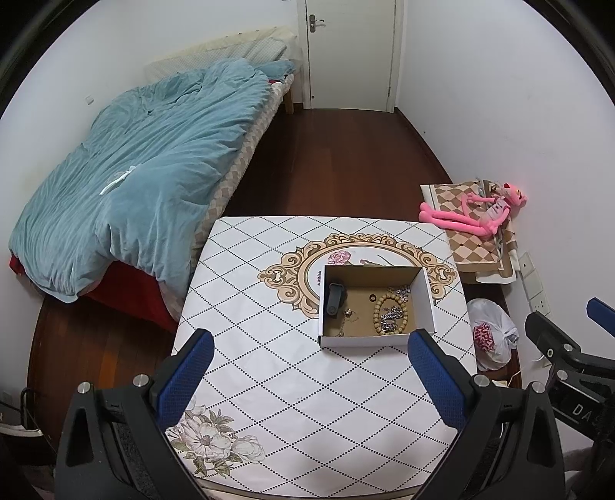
Find the real distance, not the image one, between point 494,242 and point 452,337.
[A] 68 cm
[B] 40 cm
[C] 23 cm
[D] 116 cm
Answer: A
Let me know the depth of point 450,367.
[A] 7 cm
[B] 5 cm
[C] 3 cm
[D] 11 cm
Answer: A
Could you estimate how far point 494,242 is from the camera?
[A] 168 cm
[B] 76 cm
Answer: B
How far off is point 450,367 from point 486,166?
[A] 122 cm
[B] 225 cm
[C] 66 cm
Answer: A
